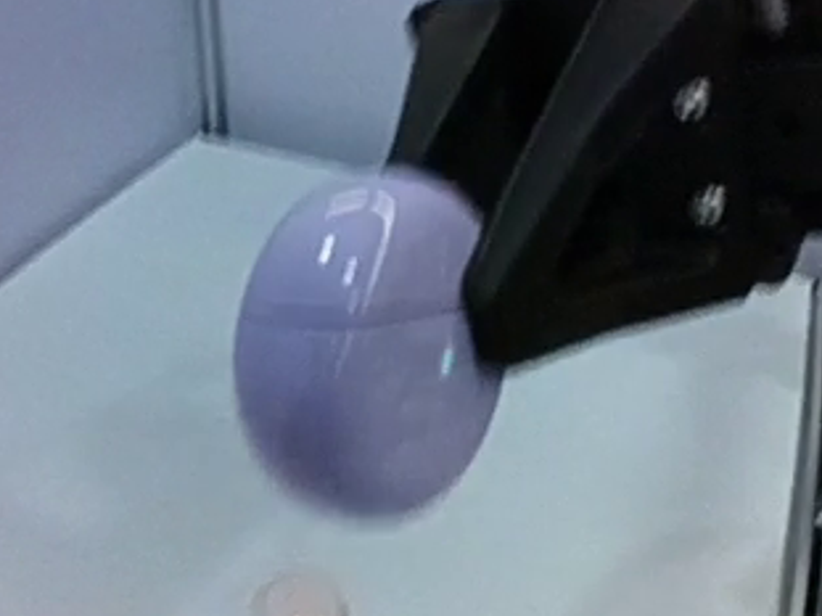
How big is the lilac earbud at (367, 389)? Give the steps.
Actual size ≈ 5.0 cm
Edge pixels: (343, 183), (383, 514)
Size in pixels = √((383 - 343)² + (514 - 183)²) = 333 px
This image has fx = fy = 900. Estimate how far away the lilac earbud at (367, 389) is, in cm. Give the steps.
Depth = focal length · actual size / size in pixels = 900 · 5.0 / 333 = 13.5 cm
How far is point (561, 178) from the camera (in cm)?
14.6
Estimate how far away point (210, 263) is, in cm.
82.3
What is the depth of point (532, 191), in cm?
14.6
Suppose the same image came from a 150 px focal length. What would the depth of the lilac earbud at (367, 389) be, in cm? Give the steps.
Depth = focal length · actual size / size in pixels = 150 · 5.0 / 333 = 2.3 cm
